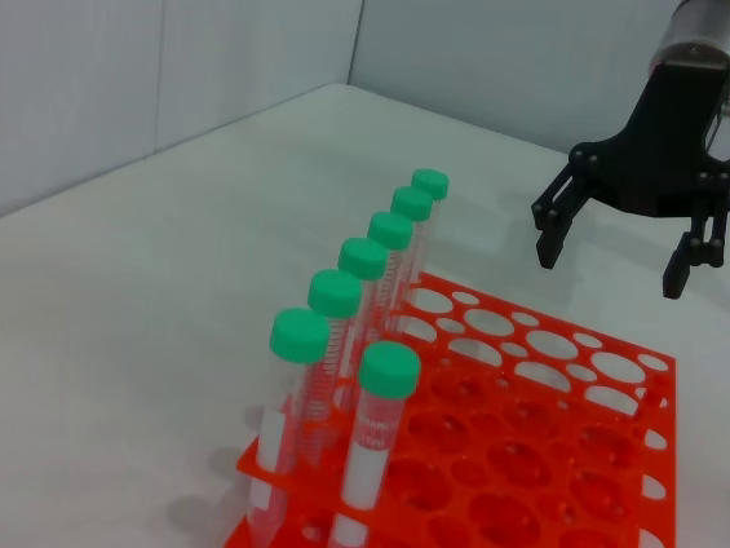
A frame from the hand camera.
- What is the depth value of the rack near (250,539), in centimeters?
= 32.6
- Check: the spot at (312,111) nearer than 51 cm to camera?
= no
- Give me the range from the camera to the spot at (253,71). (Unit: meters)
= 0.765
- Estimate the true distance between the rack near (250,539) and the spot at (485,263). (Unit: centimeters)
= 34.7
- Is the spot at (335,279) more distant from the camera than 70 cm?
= no
